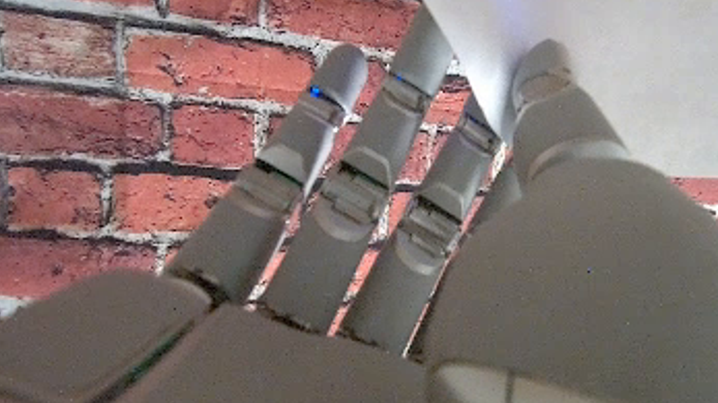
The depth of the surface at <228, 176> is 53.9 centimeters.
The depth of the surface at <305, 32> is 52.7 centimeters.
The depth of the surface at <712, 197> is 69.1 centimeters.
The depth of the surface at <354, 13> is 53.3 centimeters.
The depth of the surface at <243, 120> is 53.3 centimeters.
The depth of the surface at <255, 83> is 52.8 centimeters.
